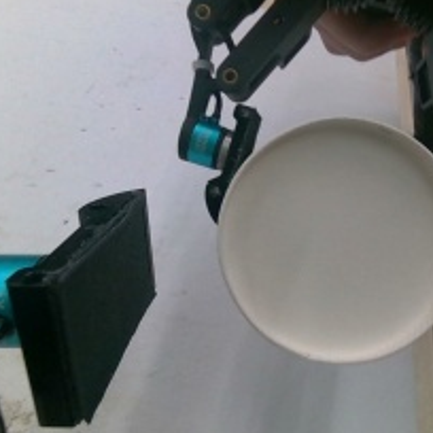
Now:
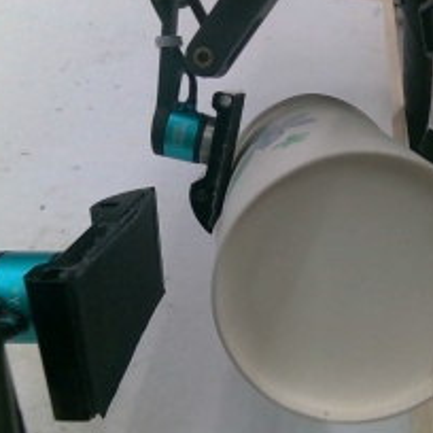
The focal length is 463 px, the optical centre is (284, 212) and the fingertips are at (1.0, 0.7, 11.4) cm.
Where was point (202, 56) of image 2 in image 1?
[229, 75]
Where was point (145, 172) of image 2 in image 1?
[163, 190]
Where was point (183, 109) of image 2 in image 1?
[208, 121]
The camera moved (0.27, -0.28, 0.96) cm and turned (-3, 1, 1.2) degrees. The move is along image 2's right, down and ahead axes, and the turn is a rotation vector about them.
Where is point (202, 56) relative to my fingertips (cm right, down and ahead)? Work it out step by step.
Same point in image 1: (229, 75)
Lens distortion: small
With the camera's turn undone = (229, 75) rotated by (3, -1, -1.2) degrees = (217, 49)
Shift in x = 217 - 202 = 15 px
Pixels from centre = 217 - 284 = -67 px
Depth = (focal length * move right - pixels from centre * move ahead) / shift = (463 * 0.27 - (-67) * 0.96) / 15 = (125.01 - (-64.32)) / 15 = 189.33 / 15 = 12.6 cm
Right of the camera = (x - centre x) * depth / focal length = (202 - 284) * 12.6 / 463 = -2.2 cm
Down from the camera = (y - centre y) * depth / focal length = (56 - 212) * 12.6 / 463 = -4.2 cm
Offset = (right, down, depth) - fingertips = (-2.2, -4.2, 12.6) - (1.0, 0.7, 11.4) = (-3.2, -4.9, 1.2) cm
Would closing now pinch that exact spot? no
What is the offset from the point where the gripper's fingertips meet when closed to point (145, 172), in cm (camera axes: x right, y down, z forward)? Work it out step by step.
Same point in image 1: (163, 190)
Lens distortion: small
With the camera's turn undone = (163, 190) rotated by (3, -1, -1.2) degrees = (153, 168)
Shift in x = 153 - 145 = 8 px, too small to triangulate
Depth by eye: about 27.5 cm
Right of the camera = (x - centre x) * depth / focal length = (145 - 284) * 27.5 / 463 = -8.3 cm
Down from the camera = (y - centre y) * depth / focal length = (172 - 212) * 27.5 / 463 = -2.4 cm
Offset = (right, down, depth) - fingertips = (-8.3, -2.4, 27.5) - (1.0, 0.7, 11.4) = (-9.3, -3.1, 16.1) cm
Would closing now pinch that exact spot? no
